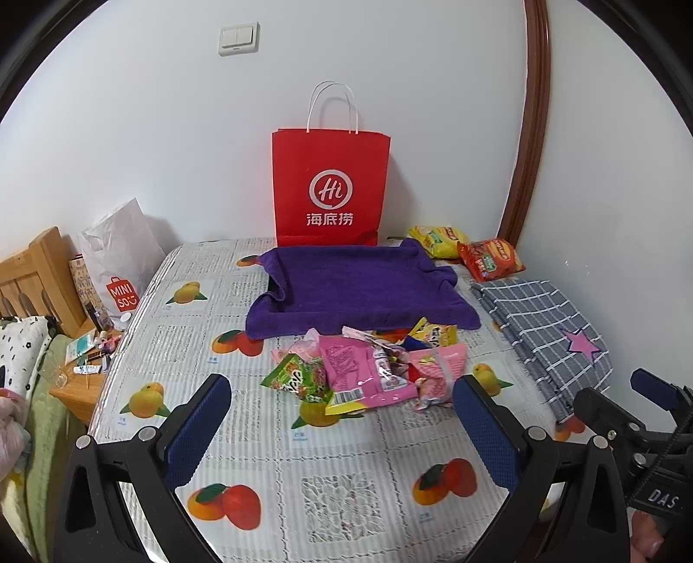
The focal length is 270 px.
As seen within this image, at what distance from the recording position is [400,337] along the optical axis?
40.9cm

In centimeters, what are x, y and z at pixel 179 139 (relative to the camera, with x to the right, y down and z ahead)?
(-37.8, -37.8, 44.9)

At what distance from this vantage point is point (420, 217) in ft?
2.274

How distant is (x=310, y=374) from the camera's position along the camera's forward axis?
0.971ft

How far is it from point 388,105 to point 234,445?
0.703 m

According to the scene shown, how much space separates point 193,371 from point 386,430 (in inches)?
10.69

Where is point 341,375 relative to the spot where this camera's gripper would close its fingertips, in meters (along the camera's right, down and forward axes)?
(-0.001, 0.053, 0.174)

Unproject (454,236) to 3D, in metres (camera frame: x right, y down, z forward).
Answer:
(0.295, -0.169, 0.636)

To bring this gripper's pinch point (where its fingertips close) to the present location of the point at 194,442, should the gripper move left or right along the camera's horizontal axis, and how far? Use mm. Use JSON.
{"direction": "left", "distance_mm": 50}

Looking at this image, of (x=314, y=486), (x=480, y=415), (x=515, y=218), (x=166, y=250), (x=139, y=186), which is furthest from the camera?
(x=515, y=218)

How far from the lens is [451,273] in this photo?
0.492 metres

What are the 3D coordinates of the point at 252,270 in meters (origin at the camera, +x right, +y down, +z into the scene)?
(-0.186, -0.065, 0.530)

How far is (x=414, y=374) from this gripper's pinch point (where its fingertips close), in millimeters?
199

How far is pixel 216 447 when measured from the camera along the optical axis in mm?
249

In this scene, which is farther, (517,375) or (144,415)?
(517,375)

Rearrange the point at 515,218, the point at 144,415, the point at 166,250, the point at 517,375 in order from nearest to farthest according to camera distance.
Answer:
the point at 144,415, the point at 517,375, the point at 166,250, the point at 515,218

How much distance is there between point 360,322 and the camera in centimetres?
40.2

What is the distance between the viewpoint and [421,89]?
0.465m

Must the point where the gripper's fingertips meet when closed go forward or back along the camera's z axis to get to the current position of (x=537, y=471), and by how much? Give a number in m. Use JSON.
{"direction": "back", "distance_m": 0.085}

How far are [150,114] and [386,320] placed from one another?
70.3 centimetres

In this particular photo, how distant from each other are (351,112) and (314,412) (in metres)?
0.596

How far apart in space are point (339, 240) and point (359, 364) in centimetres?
33.8

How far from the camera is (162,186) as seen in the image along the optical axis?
51.0 centimetres

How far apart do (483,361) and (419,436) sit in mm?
179

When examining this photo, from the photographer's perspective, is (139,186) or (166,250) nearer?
(139,186)

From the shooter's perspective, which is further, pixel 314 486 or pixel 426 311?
pixel 426 311

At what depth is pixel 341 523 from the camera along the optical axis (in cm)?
19.9
